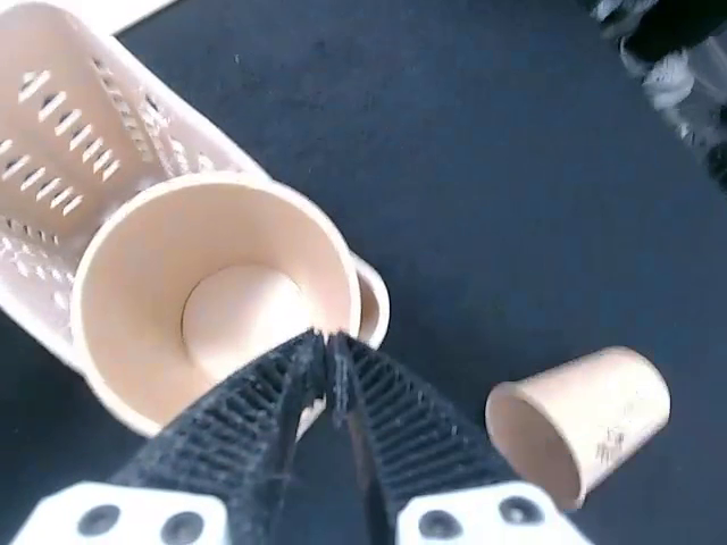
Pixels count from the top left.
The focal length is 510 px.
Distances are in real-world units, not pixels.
Straight-line distance, point (452, 234) to point (601, 503): 20.6cm.
Comparing point (57, 202) and point (452, 234), the more distant object is point (452, 234).
The distance from the camera to point (601, 503) is 34.6cm.
The camera is separated from point (702, 172) by 38.7cm.
